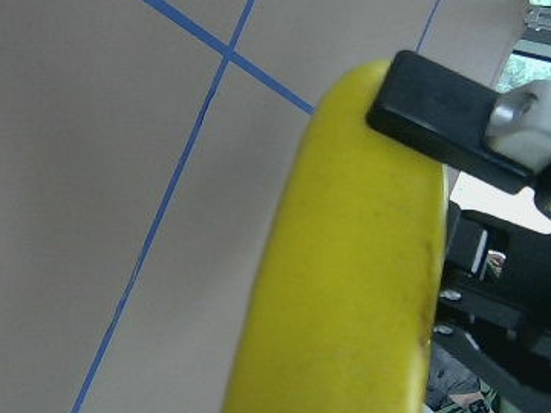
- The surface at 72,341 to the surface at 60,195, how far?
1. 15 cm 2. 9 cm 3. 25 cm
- 1.
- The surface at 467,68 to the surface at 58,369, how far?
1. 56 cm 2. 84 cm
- 2.
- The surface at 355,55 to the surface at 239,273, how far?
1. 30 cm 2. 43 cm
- 1.
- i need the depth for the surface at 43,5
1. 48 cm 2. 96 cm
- 1.
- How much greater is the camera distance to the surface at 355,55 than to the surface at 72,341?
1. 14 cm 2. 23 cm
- 2.
